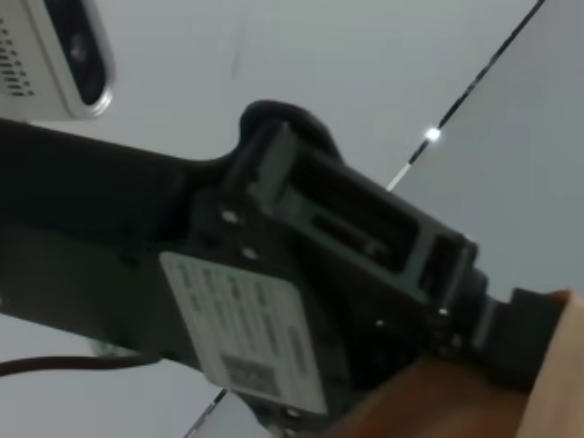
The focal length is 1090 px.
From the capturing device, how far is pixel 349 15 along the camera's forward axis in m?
0.69

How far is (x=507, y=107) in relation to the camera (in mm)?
665

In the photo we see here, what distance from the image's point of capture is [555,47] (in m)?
0.67

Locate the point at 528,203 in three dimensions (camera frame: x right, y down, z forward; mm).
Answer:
(141, -9, 644)

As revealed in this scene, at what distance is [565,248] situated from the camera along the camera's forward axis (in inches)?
24.83

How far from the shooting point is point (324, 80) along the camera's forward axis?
674mm

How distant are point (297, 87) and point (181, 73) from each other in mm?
71

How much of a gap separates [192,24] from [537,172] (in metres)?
0.23

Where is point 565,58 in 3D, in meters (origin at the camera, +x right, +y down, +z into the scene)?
(0.170, -0.100, 0.672)

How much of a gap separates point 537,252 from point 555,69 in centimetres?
12.1

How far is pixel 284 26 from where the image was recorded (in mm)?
681

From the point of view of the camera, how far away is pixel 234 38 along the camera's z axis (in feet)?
2.22

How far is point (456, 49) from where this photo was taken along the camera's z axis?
2.250 feet

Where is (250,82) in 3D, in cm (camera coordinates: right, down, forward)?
(-2.5, -8.4, 67.0)

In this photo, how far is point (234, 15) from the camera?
67.9 cm
